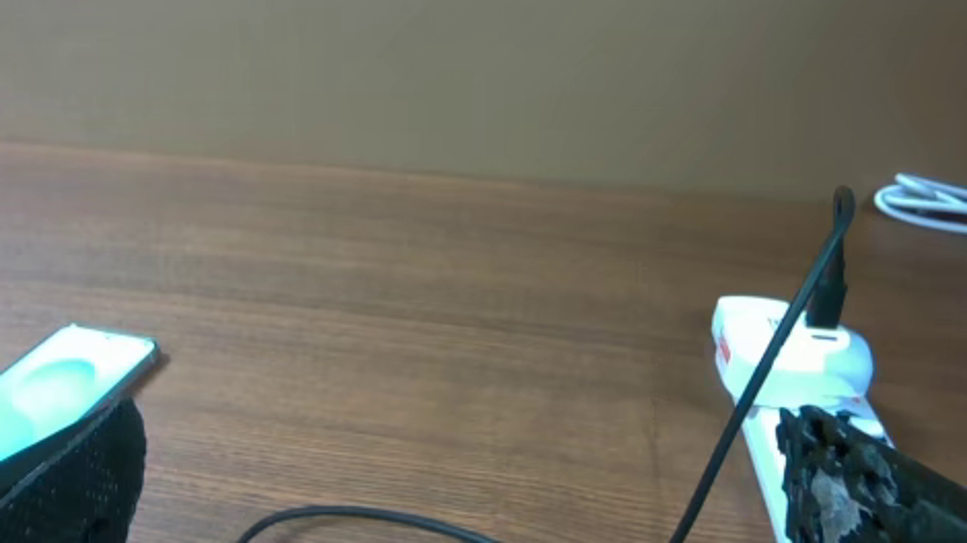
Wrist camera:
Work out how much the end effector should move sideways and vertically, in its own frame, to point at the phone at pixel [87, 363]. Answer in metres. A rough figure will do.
0.21 m left, 0.17 m down
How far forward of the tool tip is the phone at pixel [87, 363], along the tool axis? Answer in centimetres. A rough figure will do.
22 cm
